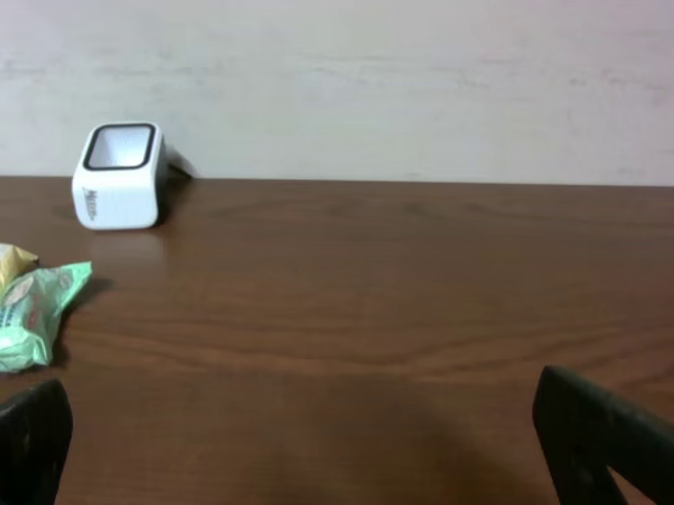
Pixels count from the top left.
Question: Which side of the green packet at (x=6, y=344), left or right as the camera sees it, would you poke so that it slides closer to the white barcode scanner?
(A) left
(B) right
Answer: (A)

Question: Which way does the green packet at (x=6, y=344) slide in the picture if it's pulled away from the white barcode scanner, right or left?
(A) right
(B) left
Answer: (B)

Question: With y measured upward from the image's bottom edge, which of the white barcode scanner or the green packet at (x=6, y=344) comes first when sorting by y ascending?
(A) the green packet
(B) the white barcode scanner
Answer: (A)

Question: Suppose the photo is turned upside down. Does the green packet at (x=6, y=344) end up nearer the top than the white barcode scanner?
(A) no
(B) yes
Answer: (B)

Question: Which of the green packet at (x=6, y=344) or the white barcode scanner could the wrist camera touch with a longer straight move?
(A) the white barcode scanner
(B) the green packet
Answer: (A)

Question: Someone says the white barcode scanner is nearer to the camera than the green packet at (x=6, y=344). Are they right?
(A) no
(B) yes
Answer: (A)

